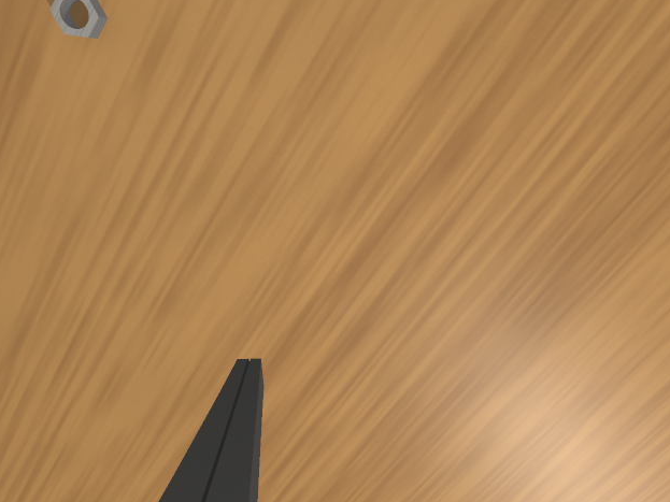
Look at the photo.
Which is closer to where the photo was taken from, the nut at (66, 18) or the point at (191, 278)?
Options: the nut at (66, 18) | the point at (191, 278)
the nut at (66, 18)
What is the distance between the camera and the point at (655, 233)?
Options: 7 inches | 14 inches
7 inches
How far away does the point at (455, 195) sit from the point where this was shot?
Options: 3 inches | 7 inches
7 inches
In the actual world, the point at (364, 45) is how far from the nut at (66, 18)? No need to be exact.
4 inches
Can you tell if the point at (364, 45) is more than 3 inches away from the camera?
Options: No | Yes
Yes
